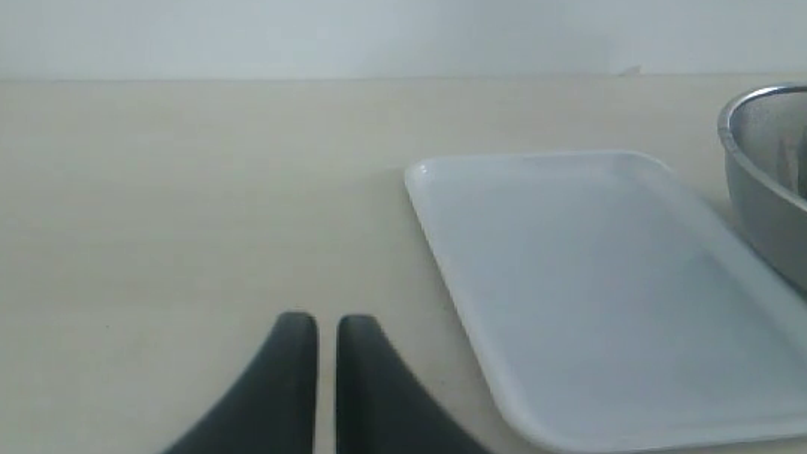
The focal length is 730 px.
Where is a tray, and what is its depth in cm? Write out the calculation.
Location: (628, 327)
Edges: (457, 308), (798, 297)
Apparent span = sqrt((798 - 457)^2 + (308 - 297)^2) = 341 px
Real span ≈ 19.2 cm
Depth = focal length * real span / apparent span = 730 * 19.2 / 341 = 41.1 cm
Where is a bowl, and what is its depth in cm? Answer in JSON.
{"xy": [764, 124], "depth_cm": 48.1}
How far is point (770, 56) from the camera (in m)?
0.714
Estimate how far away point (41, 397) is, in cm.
34.3
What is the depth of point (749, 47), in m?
0.707
